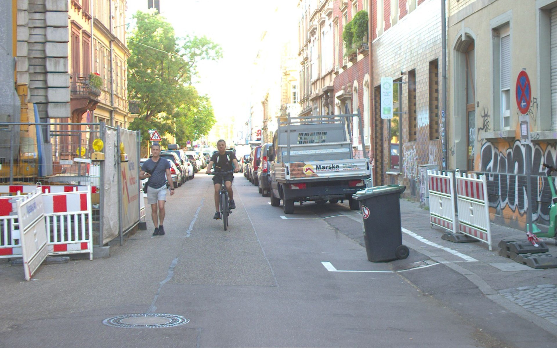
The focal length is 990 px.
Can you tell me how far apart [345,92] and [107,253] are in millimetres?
32998

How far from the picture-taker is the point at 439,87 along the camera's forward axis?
83.8 feet

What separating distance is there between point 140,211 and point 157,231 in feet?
3.11

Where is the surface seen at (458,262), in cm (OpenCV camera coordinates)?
(248, 124, 1352)

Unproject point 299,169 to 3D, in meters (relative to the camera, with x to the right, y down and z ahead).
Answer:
(0.56, -0.01, 24.06)

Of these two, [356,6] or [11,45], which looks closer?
[11,45]

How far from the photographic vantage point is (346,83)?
46.7 metres

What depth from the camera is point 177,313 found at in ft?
31.1

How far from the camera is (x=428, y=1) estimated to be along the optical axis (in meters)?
27.0

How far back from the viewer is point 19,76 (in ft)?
53.6

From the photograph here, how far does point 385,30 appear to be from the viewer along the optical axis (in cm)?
3470

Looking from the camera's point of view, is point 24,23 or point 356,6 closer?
point 24,23

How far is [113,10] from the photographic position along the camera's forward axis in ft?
183

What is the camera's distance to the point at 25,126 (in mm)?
16521

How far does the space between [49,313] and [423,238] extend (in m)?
8.77

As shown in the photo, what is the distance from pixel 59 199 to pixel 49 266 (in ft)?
3.84

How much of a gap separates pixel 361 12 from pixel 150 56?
41588 mm

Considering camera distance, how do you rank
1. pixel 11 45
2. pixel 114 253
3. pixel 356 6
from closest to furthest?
1. pixel 114 253
2. pixel 11 45
3. pixel 356 6

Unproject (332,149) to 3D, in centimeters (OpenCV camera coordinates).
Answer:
(146, -55, 2608)

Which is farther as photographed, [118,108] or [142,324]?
[118,108]

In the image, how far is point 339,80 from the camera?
5003cm

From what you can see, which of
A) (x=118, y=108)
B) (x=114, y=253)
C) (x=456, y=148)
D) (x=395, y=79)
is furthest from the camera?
(x=118, y=108)

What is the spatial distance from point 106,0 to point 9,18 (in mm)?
37352
